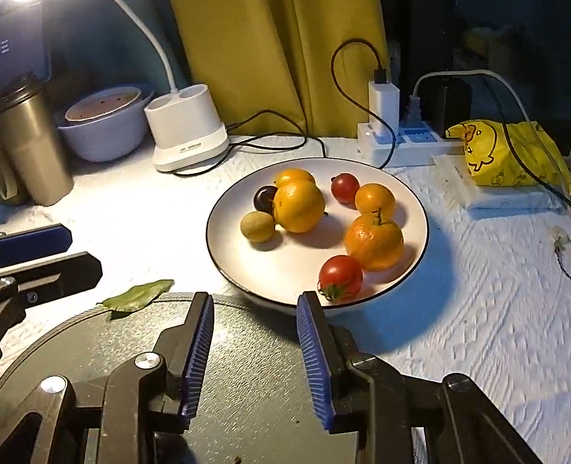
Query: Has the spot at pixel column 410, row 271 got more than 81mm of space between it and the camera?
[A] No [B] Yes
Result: [B] Yes
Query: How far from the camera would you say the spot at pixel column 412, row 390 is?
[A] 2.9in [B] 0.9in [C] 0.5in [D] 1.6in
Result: [A] 2.9in
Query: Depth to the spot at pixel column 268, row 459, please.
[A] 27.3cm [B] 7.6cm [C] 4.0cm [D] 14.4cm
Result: [D] 14.4cm
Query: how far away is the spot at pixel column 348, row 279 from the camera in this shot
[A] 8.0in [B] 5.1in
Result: [A] 8.0in
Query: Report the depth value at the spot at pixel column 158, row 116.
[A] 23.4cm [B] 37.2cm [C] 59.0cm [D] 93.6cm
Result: [B] 37.2cm
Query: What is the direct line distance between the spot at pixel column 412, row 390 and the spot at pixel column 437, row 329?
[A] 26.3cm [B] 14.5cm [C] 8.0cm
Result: [B] 14.5cm
